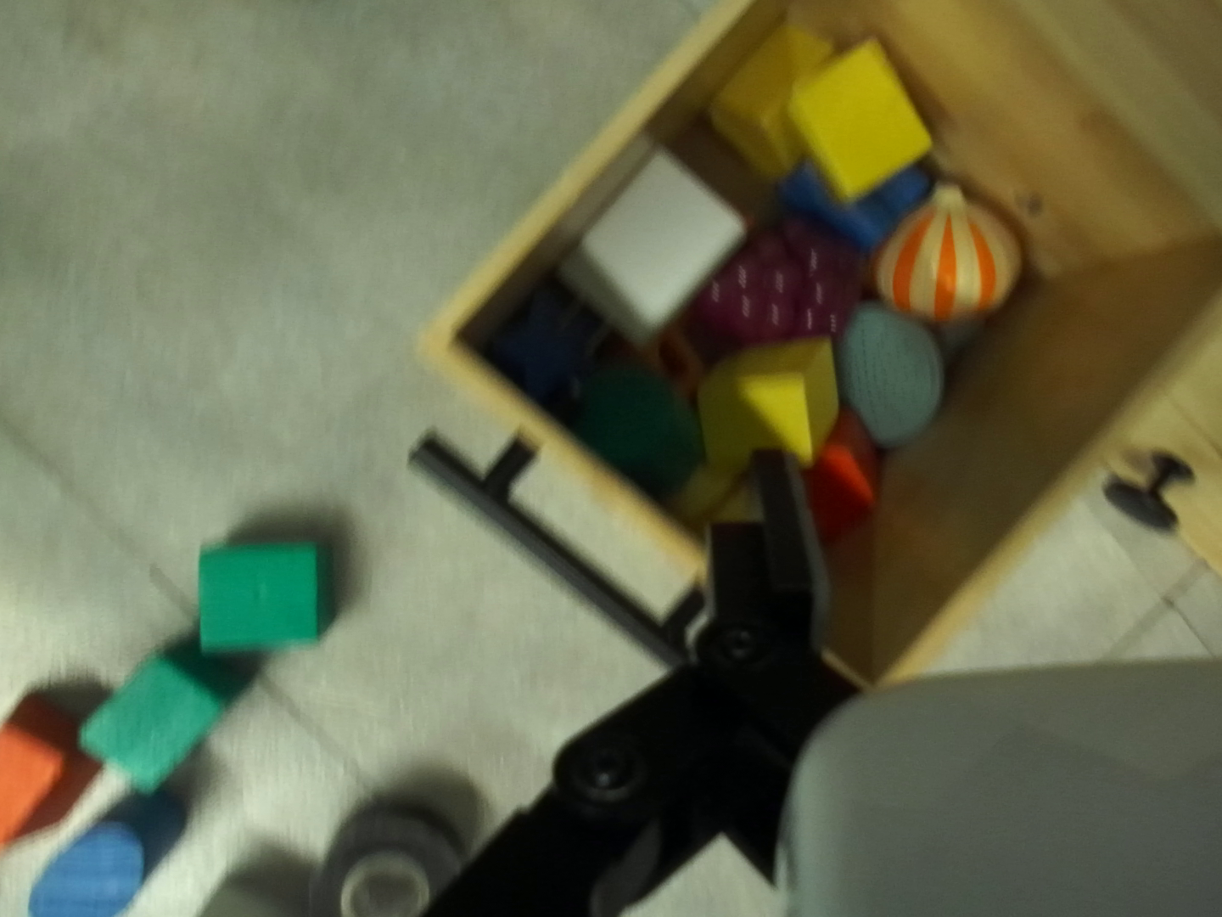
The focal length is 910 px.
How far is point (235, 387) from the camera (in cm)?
34.8
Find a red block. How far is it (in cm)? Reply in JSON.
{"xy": [20, 784], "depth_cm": 31.6}
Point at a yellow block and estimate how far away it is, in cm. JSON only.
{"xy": [750, 103], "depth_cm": 32.9}
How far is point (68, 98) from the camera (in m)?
0.335
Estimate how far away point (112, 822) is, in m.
0.317
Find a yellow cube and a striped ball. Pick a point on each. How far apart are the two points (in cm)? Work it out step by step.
Yellow cube: pixel (858, 122), depth ≈ 29.8 cm
Striped ball: pixel (948, 259), depth ≈ 32.7 cm
Gap in the image plane ≈ 5.4 cm
Depth gap = 32.7 − 29.8 = 2.9 cm
Distance = √(gap in the image plane² + depth gap²) = √(5.4² + 2.9²) = 6.1 cm
